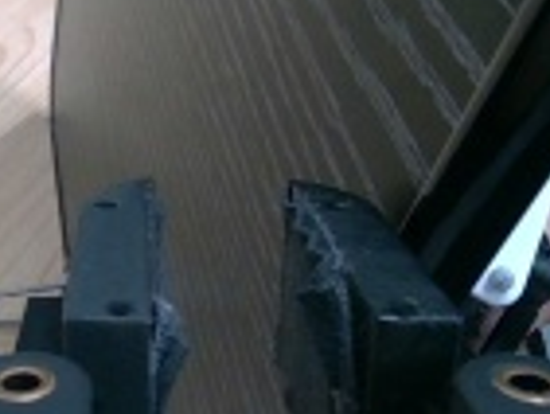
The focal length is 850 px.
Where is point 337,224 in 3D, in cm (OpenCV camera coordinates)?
(0.7, 0.2, 9.6)

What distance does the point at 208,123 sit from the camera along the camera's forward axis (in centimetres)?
19.1

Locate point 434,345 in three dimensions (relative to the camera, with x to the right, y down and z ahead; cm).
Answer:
(1.4, 1.3, 7.9)

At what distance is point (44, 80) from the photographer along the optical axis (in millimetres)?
454

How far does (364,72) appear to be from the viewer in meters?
0.105

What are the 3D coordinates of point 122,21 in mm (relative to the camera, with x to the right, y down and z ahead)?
(-50, -60, 275)

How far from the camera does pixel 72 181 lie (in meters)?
0.366

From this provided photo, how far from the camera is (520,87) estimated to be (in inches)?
3.15

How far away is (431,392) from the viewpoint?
8.1 centimetres

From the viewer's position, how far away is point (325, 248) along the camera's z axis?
93 mm

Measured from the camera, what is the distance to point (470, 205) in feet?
0.291

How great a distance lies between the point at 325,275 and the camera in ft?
0.297

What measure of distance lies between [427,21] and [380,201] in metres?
0.021
